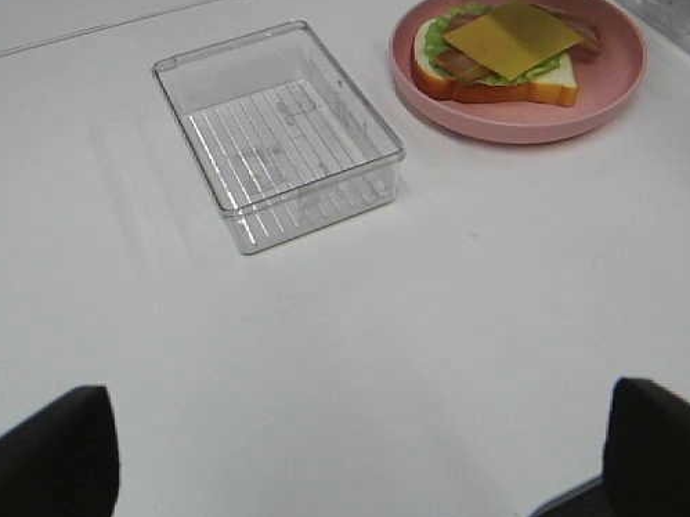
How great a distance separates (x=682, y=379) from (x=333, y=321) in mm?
208

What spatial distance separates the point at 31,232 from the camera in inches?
19.68

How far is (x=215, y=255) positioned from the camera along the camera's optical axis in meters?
0.48

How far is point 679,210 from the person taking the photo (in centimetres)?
47.7

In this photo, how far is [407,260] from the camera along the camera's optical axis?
463 millimetres

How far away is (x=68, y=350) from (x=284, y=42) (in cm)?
30.3

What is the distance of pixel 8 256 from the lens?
0.49 m

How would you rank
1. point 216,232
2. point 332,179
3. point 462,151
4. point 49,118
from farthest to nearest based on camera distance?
point 49,118 → point 462,151 → point 216,232 → point 332,179

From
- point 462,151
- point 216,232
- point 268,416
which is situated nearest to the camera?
point 268,416

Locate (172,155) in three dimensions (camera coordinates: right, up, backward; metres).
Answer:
(-0.137, 0.082, -0.546)

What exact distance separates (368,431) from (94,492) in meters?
0.28

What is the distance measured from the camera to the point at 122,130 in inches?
22.40

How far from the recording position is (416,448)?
1.233 ft

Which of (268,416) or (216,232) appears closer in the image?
(268,416)

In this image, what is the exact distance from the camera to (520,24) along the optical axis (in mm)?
569

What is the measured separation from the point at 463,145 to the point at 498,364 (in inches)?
7.82

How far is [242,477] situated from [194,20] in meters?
0.47

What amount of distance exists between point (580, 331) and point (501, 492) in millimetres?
117

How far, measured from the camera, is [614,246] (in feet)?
1.51

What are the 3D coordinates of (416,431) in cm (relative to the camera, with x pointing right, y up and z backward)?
(4.0, -9.7, -38.2)

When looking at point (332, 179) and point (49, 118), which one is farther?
point (49, 118)

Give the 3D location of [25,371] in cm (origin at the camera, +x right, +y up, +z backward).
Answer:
(-19.4, -6.9, -42.4)
